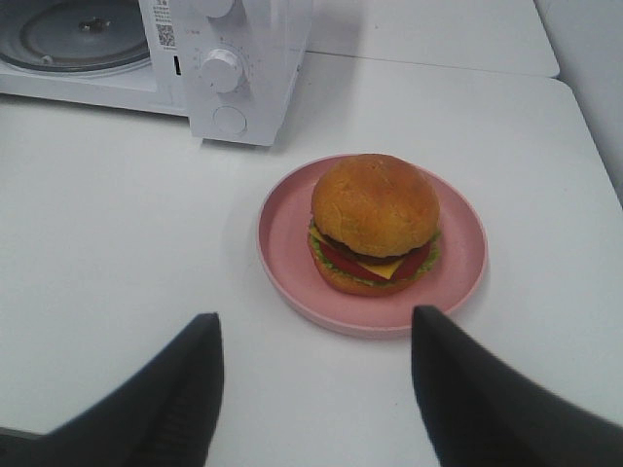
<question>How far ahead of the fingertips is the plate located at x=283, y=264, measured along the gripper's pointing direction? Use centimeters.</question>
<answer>approximately 29.2 cm</answer>
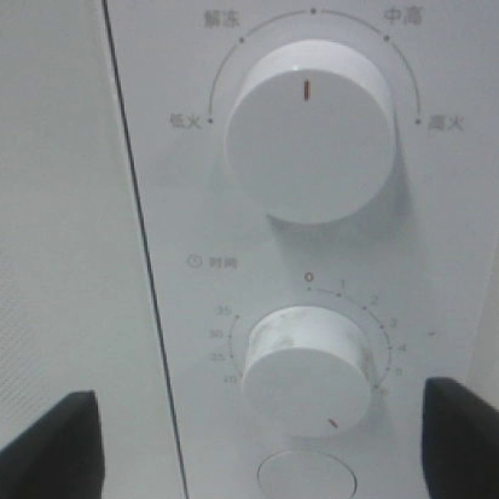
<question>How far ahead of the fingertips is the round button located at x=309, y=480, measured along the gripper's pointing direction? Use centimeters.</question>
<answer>approximately 7.7 cm</answer>
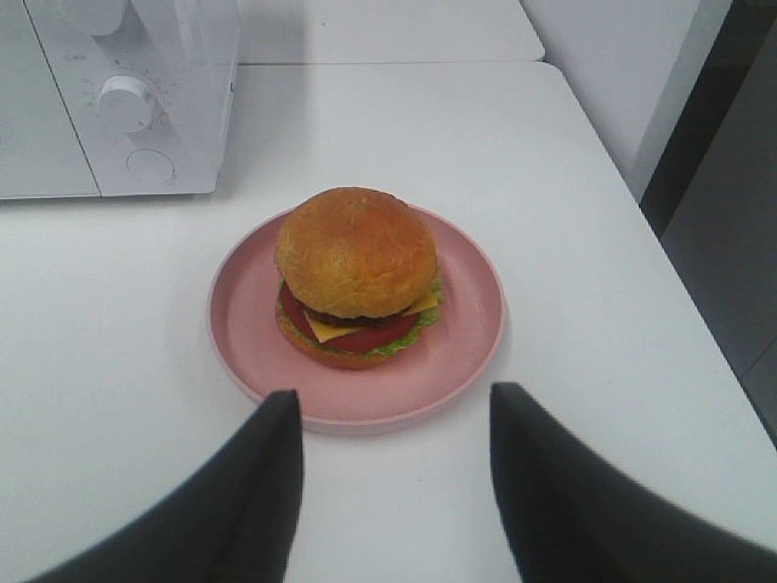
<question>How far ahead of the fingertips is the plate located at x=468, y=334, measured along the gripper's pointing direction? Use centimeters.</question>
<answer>approximately 29.3 cm</answer>
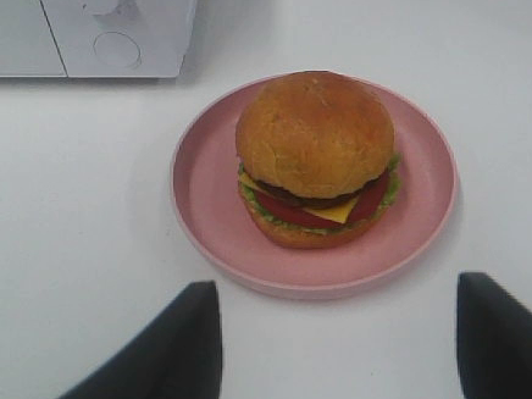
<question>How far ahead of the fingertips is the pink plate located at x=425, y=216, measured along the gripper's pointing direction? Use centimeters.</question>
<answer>approximately 29.0 cm</answer>
